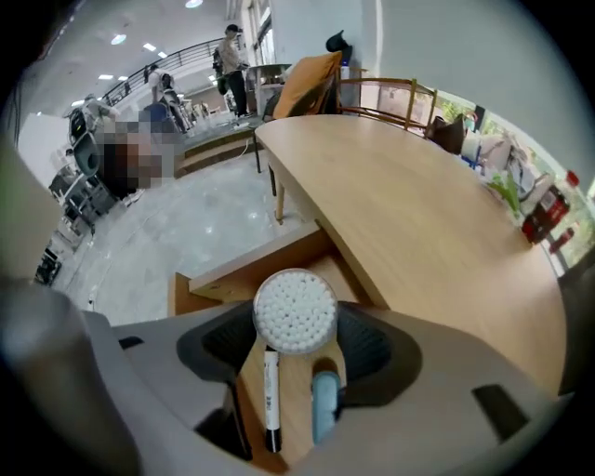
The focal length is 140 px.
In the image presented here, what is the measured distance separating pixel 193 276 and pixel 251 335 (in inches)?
28.08

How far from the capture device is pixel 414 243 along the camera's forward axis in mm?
90

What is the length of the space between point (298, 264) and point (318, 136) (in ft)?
0.842

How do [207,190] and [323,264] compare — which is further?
[207,190]

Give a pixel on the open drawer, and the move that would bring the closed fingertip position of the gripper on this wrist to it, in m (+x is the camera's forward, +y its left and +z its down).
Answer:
[246,262], offset (0.044, 0.051, -0.021)

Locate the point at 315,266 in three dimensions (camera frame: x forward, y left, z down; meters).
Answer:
(0.197, -0.024, 0.046)

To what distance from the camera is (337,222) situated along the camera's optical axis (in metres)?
0.106

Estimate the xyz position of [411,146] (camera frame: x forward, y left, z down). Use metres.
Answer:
(0.242, -0.262, -0.204)

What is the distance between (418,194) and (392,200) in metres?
0.045

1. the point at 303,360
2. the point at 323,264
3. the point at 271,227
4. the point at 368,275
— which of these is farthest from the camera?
the point at 271,227

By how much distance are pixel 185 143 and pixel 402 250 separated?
8.912 feet

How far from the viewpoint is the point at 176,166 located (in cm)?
125.0

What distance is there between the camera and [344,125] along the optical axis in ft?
1.087

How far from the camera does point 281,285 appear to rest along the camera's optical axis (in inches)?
3.83

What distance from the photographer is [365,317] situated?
0.064 meters

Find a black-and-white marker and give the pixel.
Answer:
(271,395)

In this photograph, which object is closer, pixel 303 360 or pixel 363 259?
pixel 363 259

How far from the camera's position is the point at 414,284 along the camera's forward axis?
0.233ft

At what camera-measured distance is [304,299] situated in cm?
9.3
